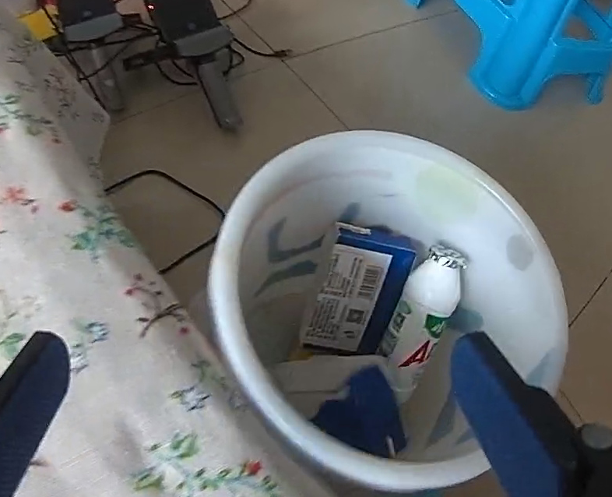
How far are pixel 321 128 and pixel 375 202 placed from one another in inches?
15.71

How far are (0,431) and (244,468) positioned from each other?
0.105 metres

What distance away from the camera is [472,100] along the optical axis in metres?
0.782

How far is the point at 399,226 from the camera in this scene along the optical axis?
0.320m

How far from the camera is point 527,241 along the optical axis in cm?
25.7

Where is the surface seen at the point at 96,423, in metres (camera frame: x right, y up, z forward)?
(-0.074, -0.065, 0.155)

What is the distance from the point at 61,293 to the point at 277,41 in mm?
691

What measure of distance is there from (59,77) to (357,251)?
0.295m

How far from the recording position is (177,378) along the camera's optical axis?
0.170 metres

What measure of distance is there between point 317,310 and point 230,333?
0.140 m

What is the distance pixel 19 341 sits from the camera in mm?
161

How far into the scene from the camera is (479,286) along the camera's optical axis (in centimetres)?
29.6

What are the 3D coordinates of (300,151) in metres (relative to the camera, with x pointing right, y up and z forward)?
(-0.003, 0.050, 0.243)

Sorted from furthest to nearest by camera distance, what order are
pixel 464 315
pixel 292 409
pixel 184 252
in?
pixel 184 252 > pixel 464 315 > pixel 292 409

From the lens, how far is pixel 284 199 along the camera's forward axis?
0.849ft

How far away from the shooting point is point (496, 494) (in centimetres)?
47.0

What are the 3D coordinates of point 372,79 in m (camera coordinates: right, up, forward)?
(0.114, 0.277, 0.754)

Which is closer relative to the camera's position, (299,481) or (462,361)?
(462,361)

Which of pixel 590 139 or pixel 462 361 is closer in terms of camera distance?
pixel 462 361

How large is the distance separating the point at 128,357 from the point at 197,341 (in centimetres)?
2.9

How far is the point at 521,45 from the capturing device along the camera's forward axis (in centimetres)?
70.8

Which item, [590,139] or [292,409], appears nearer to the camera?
[292,409]

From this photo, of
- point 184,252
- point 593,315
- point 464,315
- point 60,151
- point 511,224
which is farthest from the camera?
point 593,315
